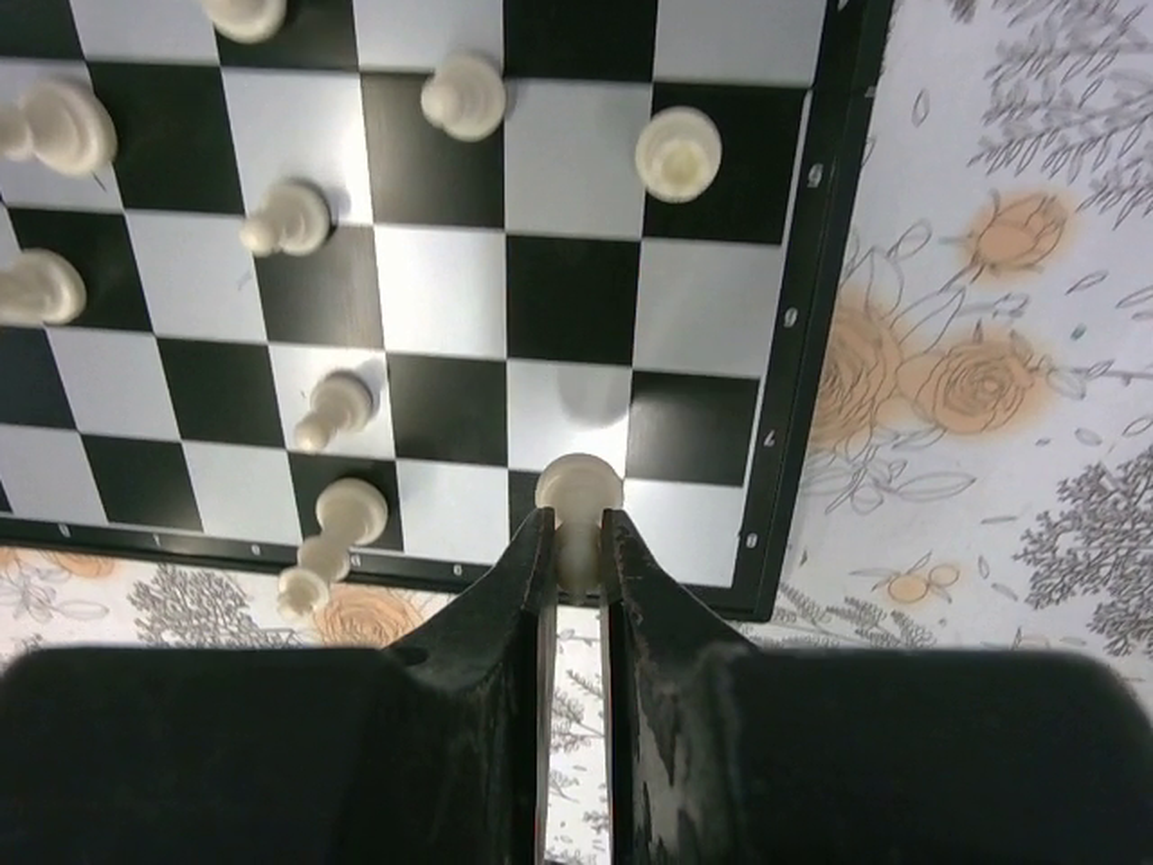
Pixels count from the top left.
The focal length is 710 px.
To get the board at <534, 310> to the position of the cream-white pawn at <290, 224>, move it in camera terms 2 inches left, 1 inch up and 1 inch back.
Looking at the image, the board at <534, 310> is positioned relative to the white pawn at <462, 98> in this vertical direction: down.
